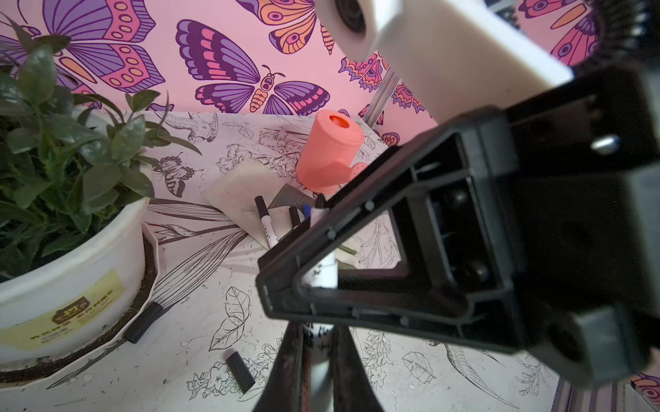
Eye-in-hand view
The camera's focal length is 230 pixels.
From the look of it, the surface at [310, 47] is 0.52 m from the camera.
The real-world distance between the surface at [189, 398] and the surface at [310, 47] is approximately 0.59 m.
The surface at [109, 42] sits 0.35 m from the camera.
The surface at [194, 286] appears at a camera distance of 0.27 m.
The depth at the surface at [193, 321] is 0.25 m.
Comparing the surface at [582, 32] with the surface at [333, 91], the object at greater depth is the surface at [333, 91].
The camera sees the surface at [189, 398] at a depth of 0.21 m.
